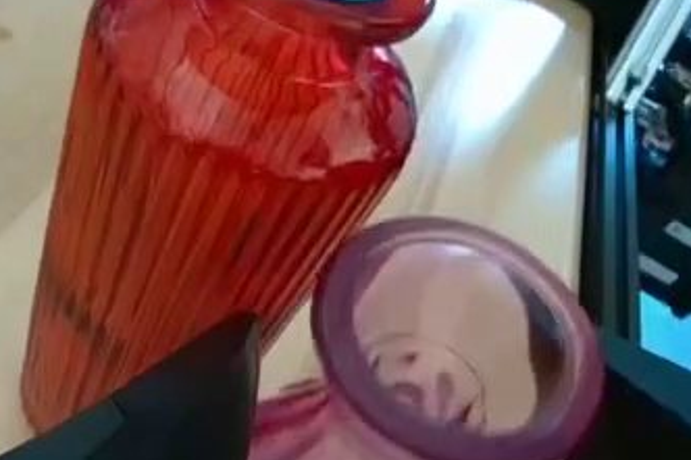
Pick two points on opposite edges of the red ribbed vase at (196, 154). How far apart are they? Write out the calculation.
Physical size: about 4.7 cm
Edges: (64, 130), (385, 190)
Apparent size = sqrt((385 - 64)^2 + (190 - 130)^2) = 327 px
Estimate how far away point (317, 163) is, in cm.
8.6
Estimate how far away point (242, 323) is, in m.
0.098
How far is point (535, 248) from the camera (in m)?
0.284
